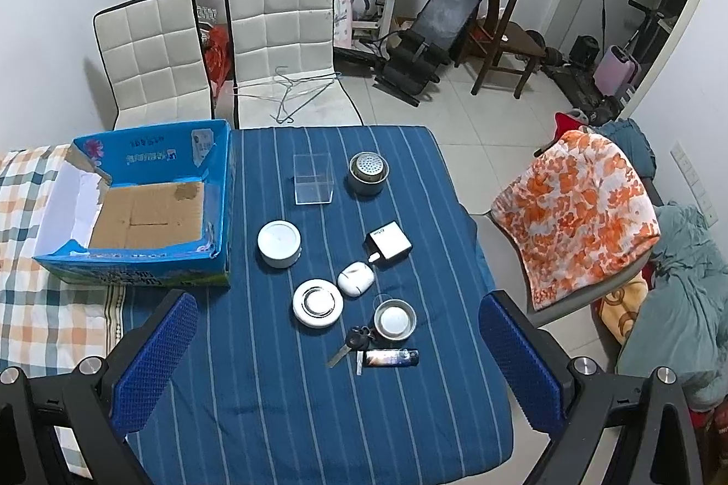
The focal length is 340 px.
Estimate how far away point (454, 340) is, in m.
0.471
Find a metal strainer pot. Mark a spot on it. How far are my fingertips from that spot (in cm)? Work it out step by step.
Where the fingertips would meet: at (339, 287), depth ≈ 12.9 cm
Metal strainer pot: at (369, 170), depth ≈ 59.5 cm
Ahead = object depth − fingertip depth = 59.5 − 12.9 = 46.6 cm
Right of the fingertips ≈ 5.7 cm
Down from the fingertips ≈ -7.8 cm
Total distance = √(ahead² + right² + down²) = √(46.6² + 5.7² + (-7.8)²) = 47.6 cm
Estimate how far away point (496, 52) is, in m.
1.916
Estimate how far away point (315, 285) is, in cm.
49.3
